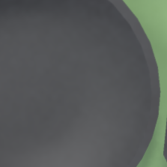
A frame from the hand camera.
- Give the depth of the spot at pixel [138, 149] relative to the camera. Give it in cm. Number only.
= 15.2
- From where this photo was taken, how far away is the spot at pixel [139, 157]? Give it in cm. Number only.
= 15.3
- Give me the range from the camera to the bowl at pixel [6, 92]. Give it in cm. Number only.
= 16.1
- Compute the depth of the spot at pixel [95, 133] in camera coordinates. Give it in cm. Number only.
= 16.6
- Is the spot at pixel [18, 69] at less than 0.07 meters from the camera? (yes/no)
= no
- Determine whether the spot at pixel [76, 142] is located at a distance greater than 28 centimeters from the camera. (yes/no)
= no
